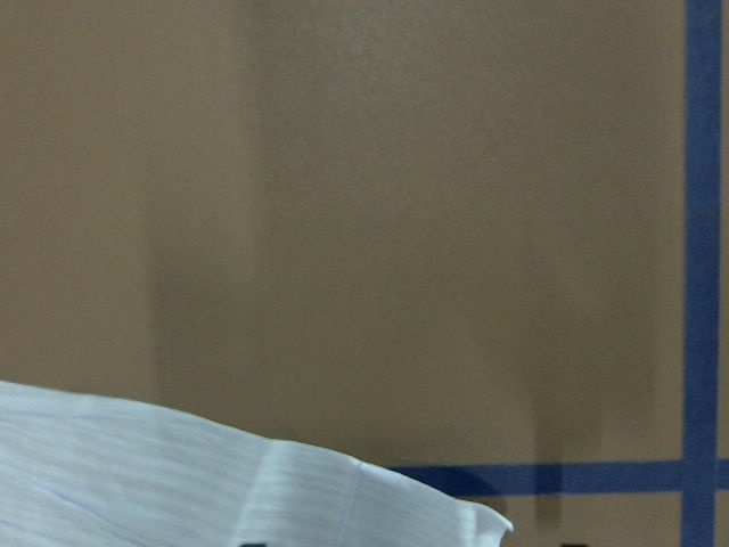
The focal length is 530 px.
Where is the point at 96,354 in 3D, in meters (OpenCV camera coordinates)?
(-0.084, 0.026, 0.164)

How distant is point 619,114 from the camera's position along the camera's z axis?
151mm

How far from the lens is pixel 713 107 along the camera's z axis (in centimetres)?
15.0

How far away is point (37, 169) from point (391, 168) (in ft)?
0.355

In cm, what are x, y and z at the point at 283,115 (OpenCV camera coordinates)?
(-2.5, -4.6, 15.6)

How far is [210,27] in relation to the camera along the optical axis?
0.155 m

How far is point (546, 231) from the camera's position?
15.5 cm

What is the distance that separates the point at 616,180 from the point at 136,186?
14.2 cm

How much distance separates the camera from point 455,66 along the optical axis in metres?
0.153

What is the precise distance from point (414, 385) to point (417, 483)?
2.8cm

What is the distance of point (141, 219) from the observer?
0.160 metres

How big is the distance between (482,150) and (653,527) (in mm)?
125

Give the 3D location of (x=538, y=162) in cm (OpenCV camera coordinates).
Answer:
(5.0, -3.2, 15.3)

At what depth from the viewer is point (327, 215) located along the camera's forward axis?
157 millimetres

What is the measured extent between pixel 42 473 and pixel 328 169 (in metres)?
0.131

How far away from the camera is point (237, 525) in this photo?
162mm

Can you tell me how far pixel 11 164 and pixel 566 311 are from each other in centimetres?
17.4

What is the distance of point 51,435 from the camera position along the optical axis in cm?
16.4
